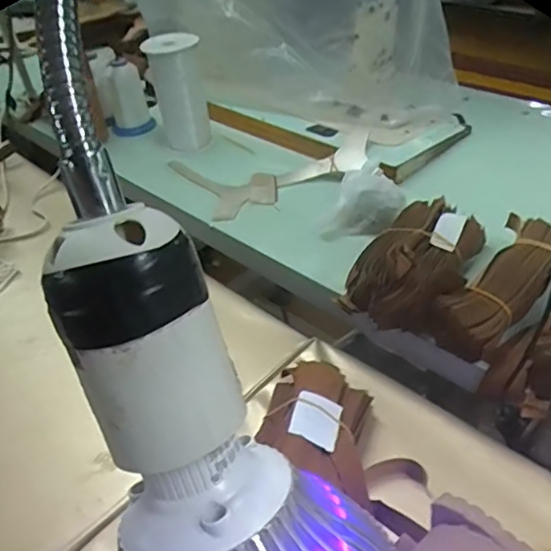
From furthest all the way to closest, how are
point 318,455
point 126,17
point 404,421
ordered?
point 126,17, point 404,421, point 318,455

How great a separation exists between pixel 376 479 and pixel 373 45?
0.579 meters

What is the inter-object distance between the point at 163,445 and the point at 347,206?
530 mm

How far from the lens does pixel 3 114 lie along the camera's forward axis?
813 millimetres

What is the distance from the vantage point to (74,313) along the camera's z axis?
5.10 inches

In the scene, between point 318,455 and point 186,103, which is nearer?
point 318,455

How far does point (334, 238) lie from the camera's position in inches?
25.97

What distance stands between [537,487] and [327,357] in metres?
0.206

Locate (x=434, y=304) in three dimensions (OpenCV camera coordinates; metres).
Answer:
(0.138, 0.025, 0.505)

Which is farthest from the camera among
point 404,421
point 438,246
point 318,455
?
point 438,246

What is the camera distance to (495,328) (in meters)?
0.482

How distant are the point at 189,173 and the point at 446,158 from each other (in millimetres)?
350

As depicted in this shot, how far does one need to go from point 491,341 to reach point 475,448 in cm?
8.8

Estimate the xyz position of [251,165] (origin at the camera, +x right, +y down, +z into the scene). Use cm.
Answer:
(-3.5, -15.6, 82.6)

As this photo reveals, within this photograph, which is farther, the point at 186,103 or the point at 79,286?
the point at 186,103

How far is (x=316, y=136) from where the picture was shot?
812 millimetres

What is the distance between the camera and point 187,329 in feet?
0.444

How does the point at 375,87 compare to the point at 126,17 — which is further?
the point at 126,17

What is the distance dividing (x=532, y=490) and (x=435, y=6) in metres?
0.659

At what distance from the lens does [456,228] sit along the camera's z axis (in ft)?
1.947

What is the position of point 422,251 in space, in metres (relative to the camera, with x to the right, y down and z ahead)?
(0.146, -0.024, 0.578)

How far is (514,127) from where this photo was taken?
85.3cm

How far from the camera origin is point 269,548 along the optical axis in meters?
0.146
